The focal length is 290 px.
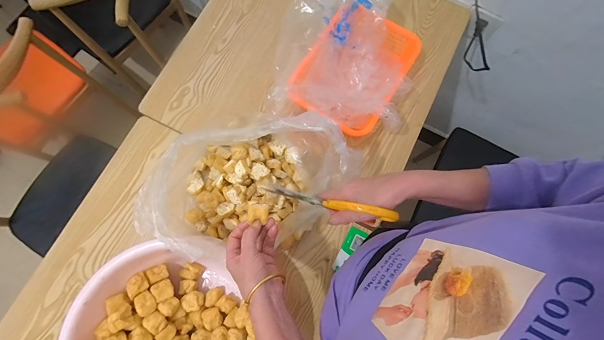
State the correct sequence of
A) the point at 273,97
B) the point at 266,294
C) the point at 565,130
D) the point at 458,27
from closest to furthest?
the point at 266,294 → the point at 273,97 → the point at 458,27 → the point at 565,130

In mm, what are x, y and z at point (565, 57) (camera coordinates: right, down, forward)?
(632, -270, 704)

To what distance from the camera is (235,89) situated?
680 millimetres

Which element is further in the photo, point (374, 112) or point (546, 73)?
point (546, 73)

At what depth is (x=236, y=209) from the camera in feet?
1.82

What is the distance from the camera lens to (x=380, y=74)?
613 mm

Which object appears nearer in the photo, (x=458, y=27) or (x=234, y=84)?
(x=234, y=84)

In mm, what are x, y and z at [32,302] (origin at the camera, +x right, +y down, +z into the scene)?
(-539, 267, 588)

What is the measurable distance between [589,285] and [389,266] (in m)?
0.19

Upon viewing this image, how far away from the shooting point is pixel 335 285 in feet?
1.47

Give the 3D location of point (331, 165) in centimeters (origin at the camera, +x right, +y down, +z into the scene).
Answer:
(5.1, -0.8, 50.5)

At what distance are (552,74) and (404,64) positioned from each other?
0.43 m

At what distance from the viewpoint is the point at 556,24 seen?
641mm

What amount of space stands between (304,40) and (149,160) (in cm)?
43.0

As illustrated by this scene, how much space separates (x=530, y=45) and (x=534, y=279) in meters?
0.75

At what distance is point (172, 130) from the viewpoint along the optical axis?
2.182ft

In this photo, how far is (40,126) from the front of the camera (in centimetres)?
96.9

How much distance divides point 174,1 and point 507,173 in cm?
124.3

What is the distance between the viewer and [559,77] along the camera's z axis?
2.485 ft

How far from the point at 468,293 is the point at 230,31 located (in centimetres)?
71.1

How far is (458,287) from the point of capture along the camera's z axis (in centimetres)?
24.0

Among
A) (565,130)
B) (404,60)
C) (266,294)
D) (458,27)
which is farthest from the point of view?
(565,130)
